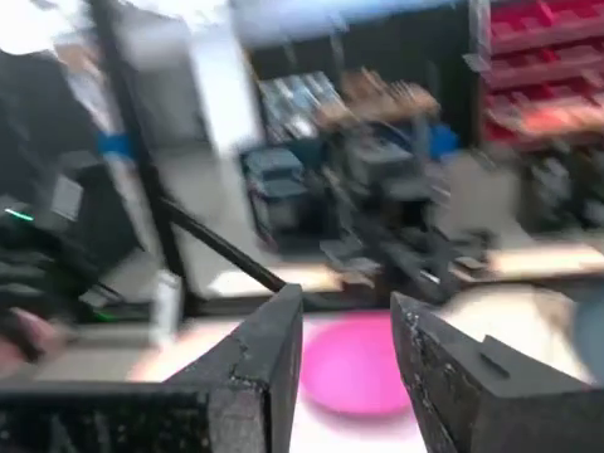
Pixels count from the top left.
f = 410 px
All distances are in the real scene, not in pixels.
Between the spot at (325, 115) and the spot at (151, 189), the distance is 2.24 meters.
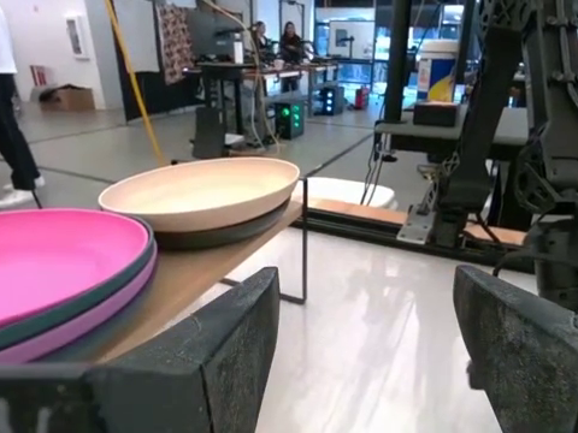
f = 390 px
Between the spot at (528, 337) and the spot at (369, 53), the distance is 5.76 meters.
